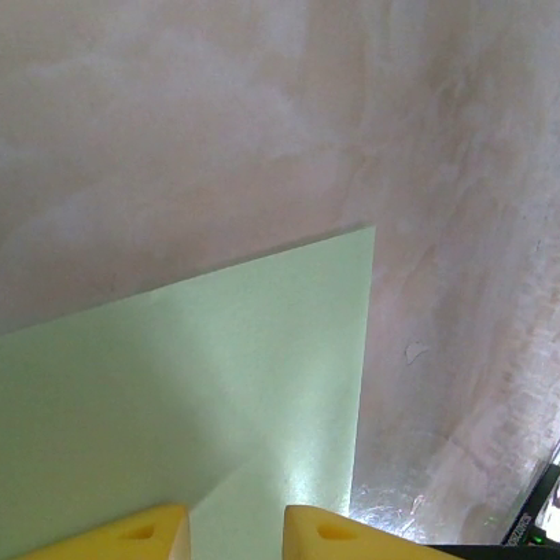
Are my finger tips less than 17 millimetres off from the paper at (144,398)? Yes or no?
Answer: no
